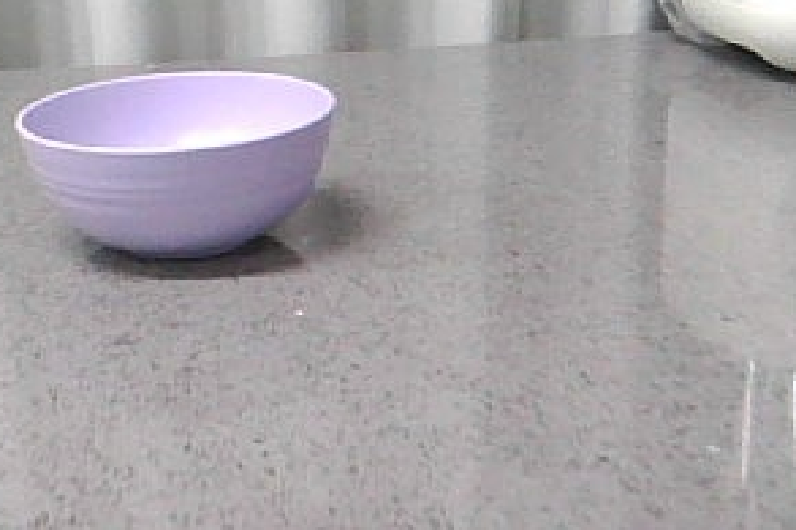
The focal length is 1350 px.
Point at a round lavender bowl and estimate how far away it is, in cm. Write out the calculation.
Position in the image: (169, 164)
Endpoints: (31, 164), (319, 164)
Apparent size = 319 - 31 = 288 px
Physical size ≈ 11.4 cm
Distance from the camera = focal length · physical size / apparent size = 1350 · 11.4 / 288 = 53.4 cm
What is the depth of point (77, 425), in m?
0.425
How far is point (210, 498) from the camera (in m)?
0.379
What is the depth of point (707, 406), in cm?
41.3
